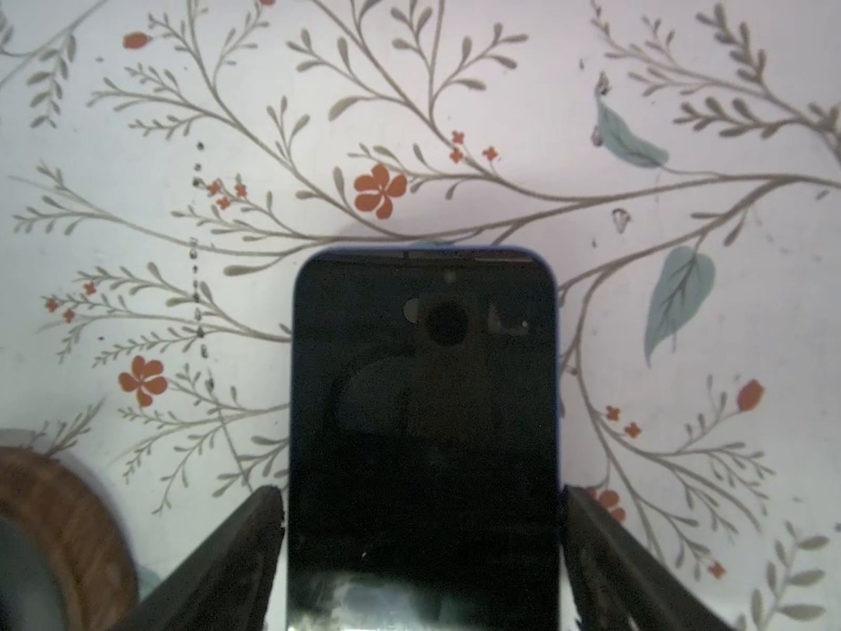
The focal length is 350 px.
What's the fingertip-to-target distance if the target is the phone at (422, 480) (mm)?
About 9mm.
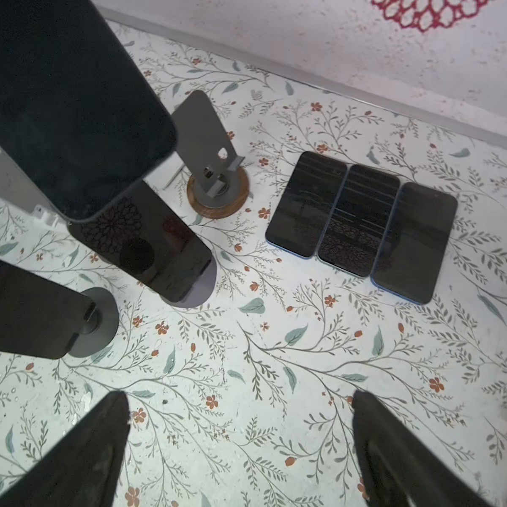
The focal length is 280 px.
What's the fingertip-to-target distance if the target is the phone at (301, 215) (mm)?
About 319mm.
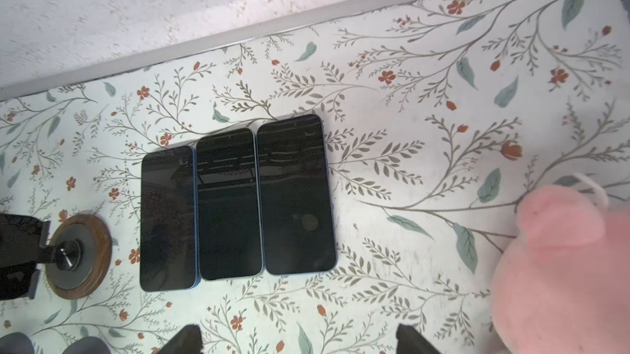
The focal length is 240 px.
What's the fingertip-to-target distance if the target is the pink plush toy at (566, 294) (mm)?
About 147mm.
